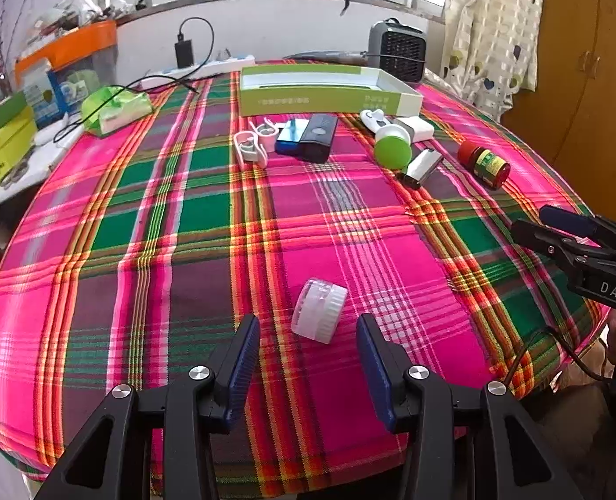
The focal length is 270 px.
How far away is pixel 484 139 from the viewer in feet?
1.02

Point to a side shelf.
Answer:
[29, 176]

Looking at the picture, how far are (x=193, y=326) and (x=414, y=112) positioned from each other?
0.36m

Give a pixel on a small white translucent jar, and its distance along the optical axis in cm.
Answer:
(319, 309), 11.0 cm

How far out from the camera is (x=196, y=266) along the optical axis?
0.487 feet

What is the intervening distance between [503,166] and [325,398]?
0.25m

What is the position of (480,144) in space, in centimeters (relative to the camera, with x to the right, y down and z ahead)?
(23.3, -14.2, 29.2)

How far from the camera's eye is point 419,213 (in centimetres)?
18.8

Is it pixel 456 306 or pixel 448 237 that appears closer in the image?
pixel 456 306

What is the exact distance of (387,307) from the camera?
5.39 inches

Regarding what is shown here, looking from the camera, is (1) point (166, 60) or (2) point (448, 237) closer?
(2) point (448, 237)

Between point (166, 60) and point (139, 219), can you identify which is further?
point (166, 60)

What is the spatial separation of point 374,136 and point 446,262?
0.558ft

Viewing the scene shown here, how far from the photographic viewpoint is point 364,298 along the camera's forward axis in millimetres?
140

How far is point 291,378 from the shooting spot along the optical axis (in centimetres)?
11.1

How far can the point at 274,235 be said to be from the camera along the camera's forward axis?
166 mm

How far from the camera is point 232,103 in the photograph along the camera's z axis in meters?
0.32

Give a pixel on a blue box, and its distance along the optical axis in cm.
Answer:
(289, 137), 22.1 cm

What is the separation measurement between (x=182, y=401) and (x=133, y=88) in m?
0.66

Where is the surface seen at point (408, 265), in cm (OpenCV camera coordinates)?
(6.1, 0.9, 15.6)
